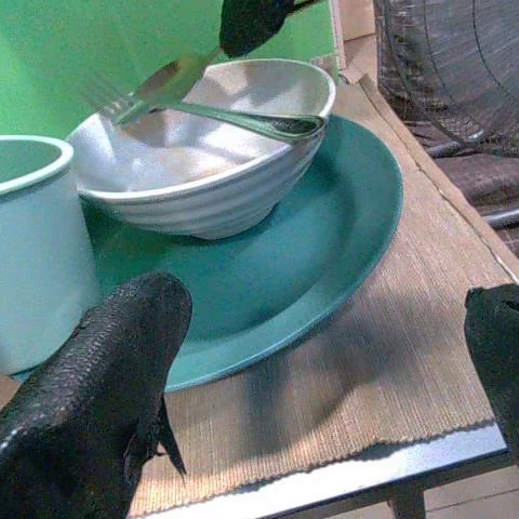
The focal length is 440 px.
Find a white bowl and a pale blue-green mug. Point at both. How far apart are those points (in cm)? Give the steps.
White bowl: pixel (173, 173), depth ≈ 27.7 cm
Pale blue-green mug: pixel (17, 269), depth ≈ 15.1 cm
Gap in the image plane ≈ 6.1 cm
Depth gap = 27.7 - 15.1 = 12.6 cm
Straight-line distance = √(gap in the image plane² + depth gap²) = √(6.1² + 12.6²) = 14.0 cm
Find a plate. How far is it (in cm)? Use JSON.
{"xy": [262, 283], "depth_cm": 22.0}
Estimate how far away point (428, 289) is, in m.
0.20
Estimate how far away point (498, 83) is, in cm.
56.8
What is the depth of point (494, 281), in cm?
19.6
